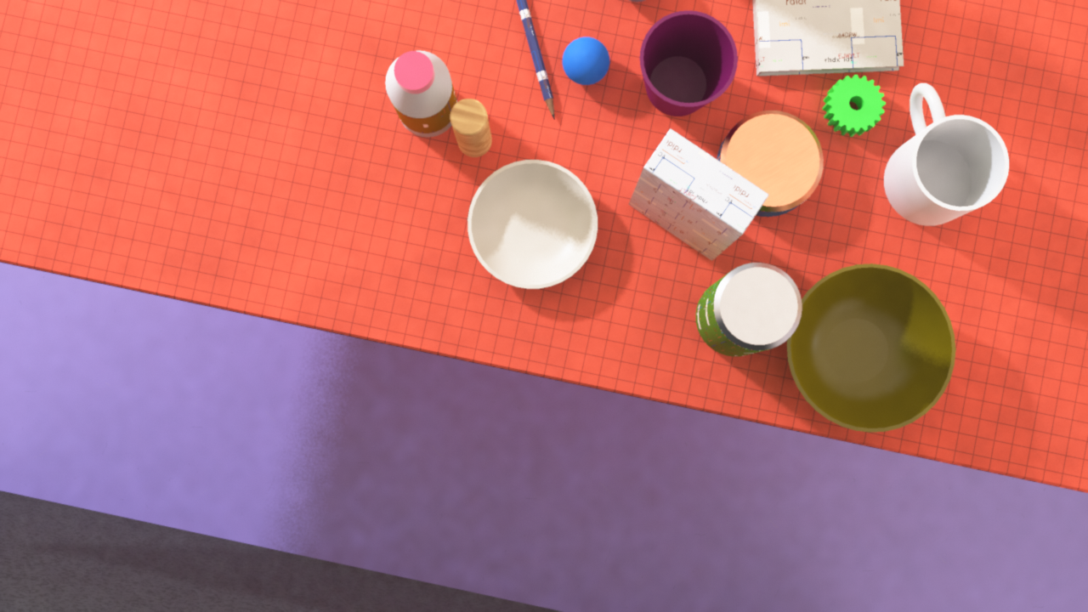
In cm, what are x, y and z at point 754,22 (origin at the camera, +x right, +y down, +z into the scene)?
(18.0, -24.2, 108.1)

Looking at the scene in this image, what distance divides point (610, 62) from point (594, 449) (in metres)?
0.797

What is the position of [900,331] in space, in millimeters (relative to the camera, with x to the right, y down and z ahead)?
(297, 22, 1055)

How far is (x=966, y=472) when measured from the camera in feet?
5.784

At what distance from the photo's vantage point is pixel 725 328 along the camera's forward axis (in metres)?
0.942

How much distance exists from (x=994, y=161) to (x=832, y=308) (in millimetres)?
173

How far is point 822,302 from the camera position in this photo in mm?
1046

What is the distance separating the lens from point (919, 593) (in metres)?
1.750

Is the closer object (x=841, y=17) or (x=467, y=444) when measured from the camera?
(x=841, y=17)

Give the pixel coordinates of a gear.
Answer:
(861, 98)

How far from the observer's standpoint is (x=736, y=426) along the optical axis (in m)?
1.768

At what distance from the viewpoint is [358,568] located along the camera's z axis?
174.6 cm

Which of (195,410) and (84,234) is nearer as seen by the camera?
(84,234)

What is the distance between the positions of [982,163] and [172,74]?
68.2cm

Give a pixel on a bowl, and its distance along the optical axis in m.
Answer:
[532,223], 1.066 m

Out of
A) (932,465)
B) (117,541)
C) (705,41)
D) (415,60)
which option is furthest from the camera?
(932,465)

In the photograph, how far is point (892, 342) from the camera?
1.057 meters

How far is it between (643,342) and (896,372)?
0.693 ft

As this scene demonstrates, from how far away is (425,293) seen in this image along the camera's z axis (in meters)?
1.065
